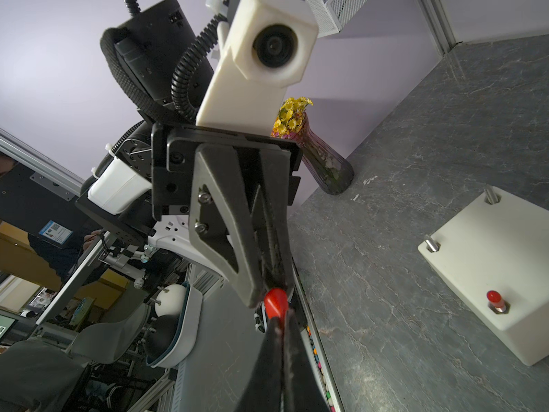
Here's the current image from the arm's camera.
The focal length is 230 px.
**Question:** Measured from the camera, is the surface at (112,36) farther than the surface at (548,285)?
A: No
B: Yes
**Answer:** A

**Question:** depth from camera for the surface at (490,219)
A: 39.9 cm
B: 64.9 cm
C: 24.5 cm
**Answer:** C

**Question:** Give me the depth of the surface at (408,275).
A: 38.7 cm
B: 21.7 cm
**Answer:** A

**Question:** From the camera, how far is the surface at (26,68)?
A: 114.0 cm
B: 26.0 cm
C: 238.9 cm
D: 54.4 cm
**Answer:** D

